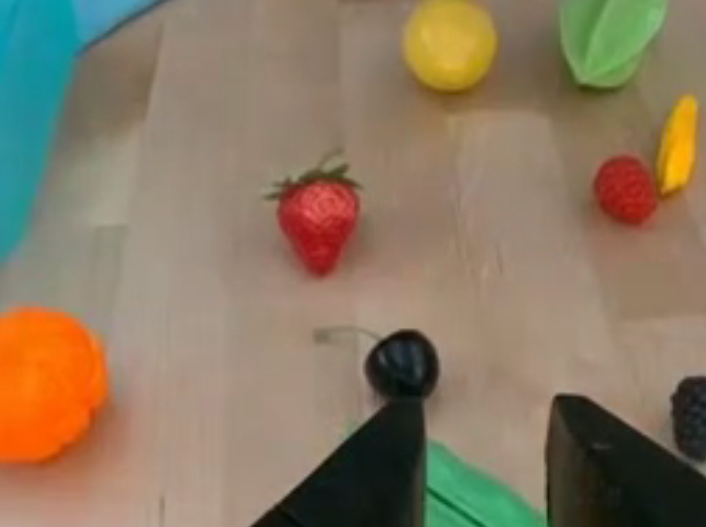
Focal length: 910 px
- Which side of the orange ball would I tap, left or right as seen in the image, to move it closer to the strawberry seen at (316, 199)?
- left
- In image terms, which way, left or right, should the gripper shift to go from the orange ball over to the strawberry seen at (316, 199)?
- right
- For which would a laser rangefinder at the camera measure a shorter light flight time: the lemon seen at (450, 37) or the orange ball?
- the orange ball
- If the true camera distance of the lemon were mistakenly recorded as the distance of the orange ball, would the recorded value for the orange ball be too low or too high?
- too high
